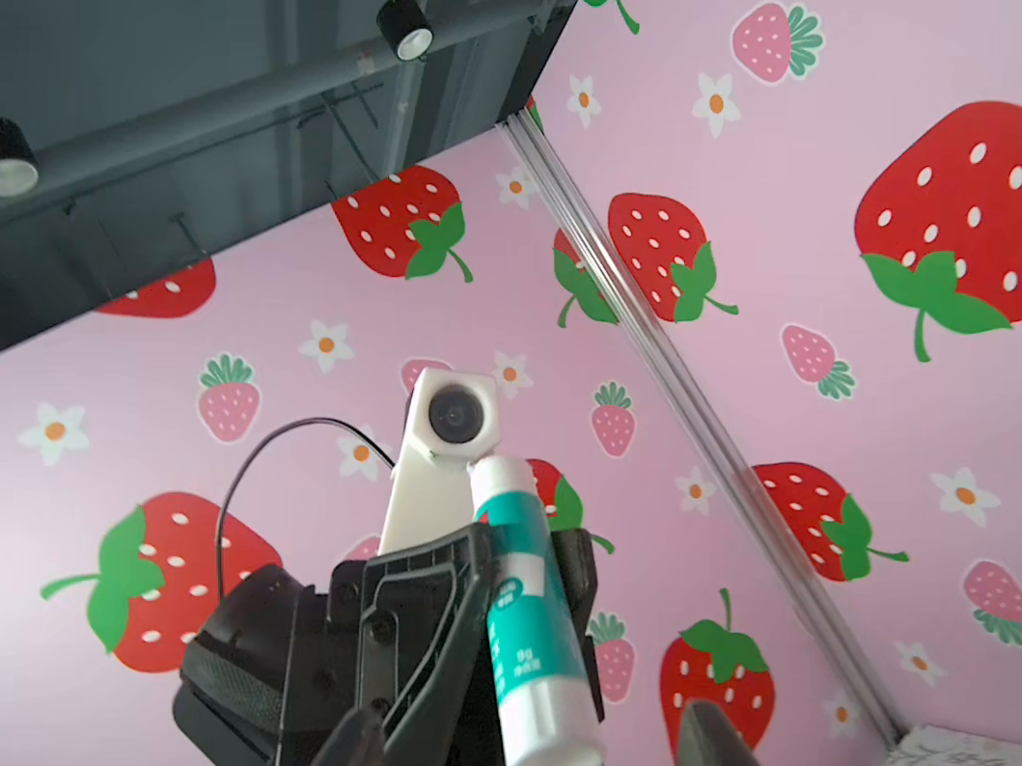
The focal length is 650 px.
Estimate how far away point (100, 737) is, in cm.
64.1
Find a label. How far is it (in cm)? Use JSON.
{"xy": [535, 646], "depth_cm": 14.7}
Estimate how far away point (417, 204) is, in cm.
89.6
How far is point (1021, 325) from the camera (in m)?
0.544
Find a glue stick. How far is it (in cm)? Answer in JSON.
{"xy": [548, 727], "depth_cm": 13.3}
